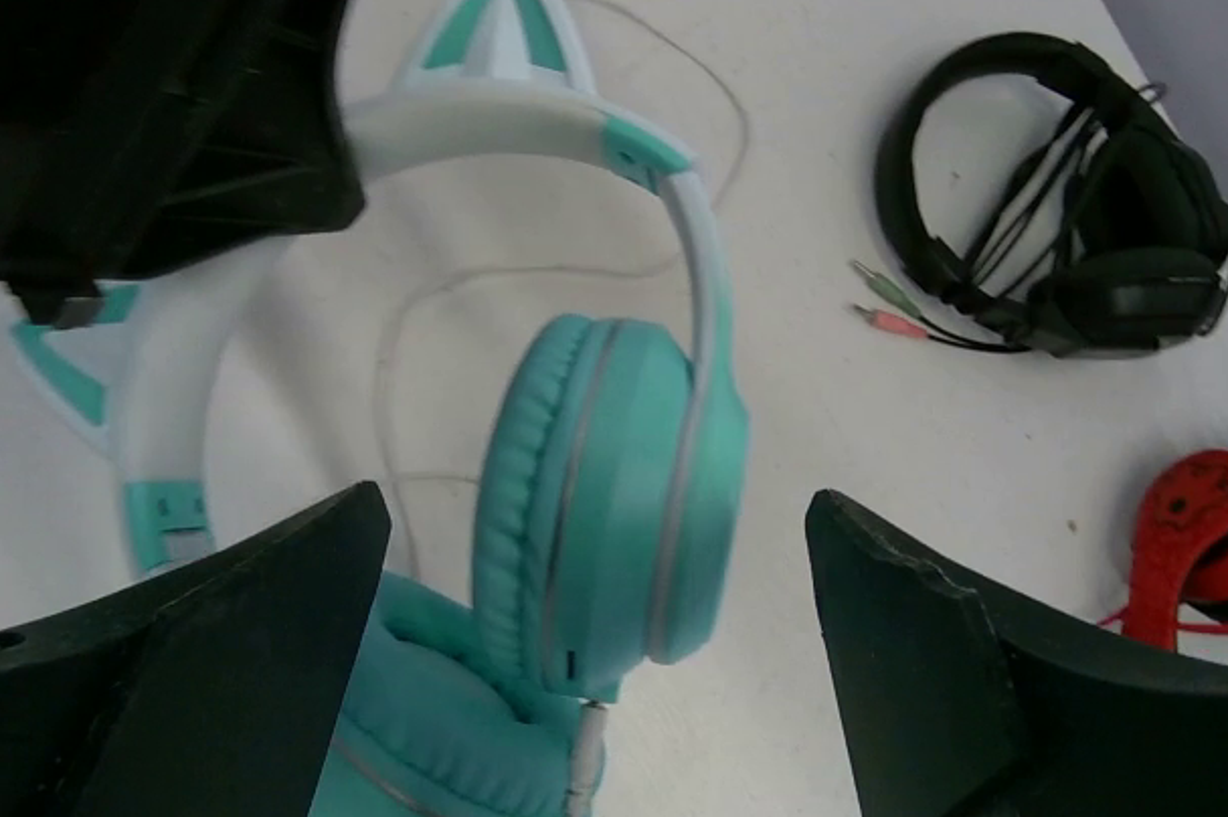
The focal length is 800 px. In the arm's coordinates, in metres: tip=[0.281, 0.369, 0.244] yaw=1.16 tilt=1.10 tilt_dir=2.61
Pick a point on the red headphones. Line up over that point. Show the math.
Red headphones: pixel (1214, 538)
Going straight down, the gripper lands at: (579, 512)
Gap right in the image ≈ 0.346 m
Gap up in the image ≈ 0.008 m, after correcting for the viewing angle (in raw pixels, the point is below the landing spot)
Image right, in the arm's axes = (cos(yaw), sin(yaw)) = (cos(1.16), sin(1.16)) = (0.399, 0.917)
Image up, in the arm's axes = (-sin(yaw), cos(yaw)) = (-0.917, 0.399)
Move = gap right · image right + gap up · image up = 0.346 · (0.399, 0.917) + 0.008 · (-0.917, 0.399) = (0.131, 0.320) m
Target = tip + move = (0.281, 0.369) + (0.131, 0.320) = (0.412, 0.689) m
Distance to move = √(0.131² + 0.320²) = 0.346 m
Lined up already (within 0.02 m)? 0.346 ≥ 0.02, so no
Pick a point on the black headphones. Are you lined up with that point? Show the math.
Black headphones: pixel (1073, 205)
Going straight down, the gripper lands at: (579, 512)
Gap right in the image ≈ 0.307 m
Gap up in the image ≈ 0.192 m
Image right, in the arm's axes = (cos(yaw), sin(yaw)) = (cos(1.16), sin(1.16)) = (0.399, 0.917)
Image up, in the arm's axes = (-sin(yaw), cos(yaw)) = (-0.917, 0.399)
Move = gap right · image right + gap up · image up = 0.307 · (0.399, 0.917) + 0.192 · (-0.917, 0.399) = (-0.054, 0.358) m
Target = tip + move = (0.281, 0.369) + (-0.054, 0.358) = (0.227, 0.727) m
Distance to move = √((-0.054)² + 0.358²) = 0.362 m
Lined up (within 0.02 m)? 0.362 ≥ 0.02, so no
